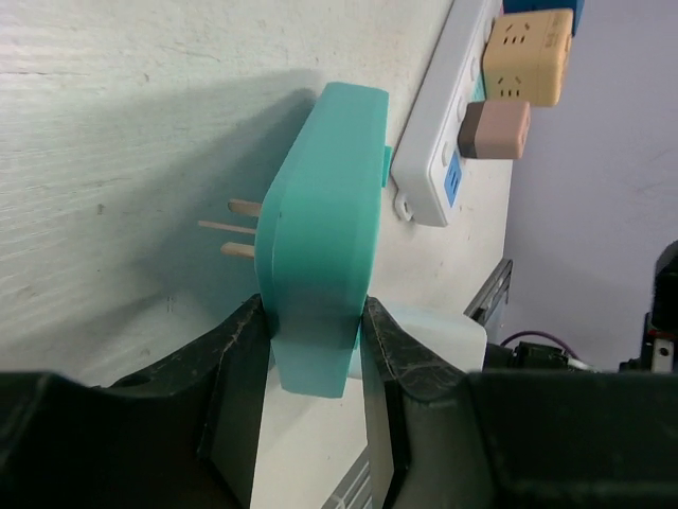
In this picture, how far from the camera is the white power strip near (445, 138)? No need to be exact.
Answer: 30 cm
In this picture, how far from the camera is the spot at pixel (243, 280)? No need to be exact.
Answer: 19 cm
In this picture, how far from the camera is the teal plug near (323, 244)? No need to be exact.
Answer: 11 cm
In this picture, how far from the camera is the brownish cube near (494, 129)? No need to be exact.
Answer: 31 cm
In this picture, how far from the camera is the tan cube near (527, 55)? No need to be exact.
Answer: 33 cm
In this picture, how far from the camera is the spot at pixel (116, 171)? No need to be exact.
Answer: 13 cm
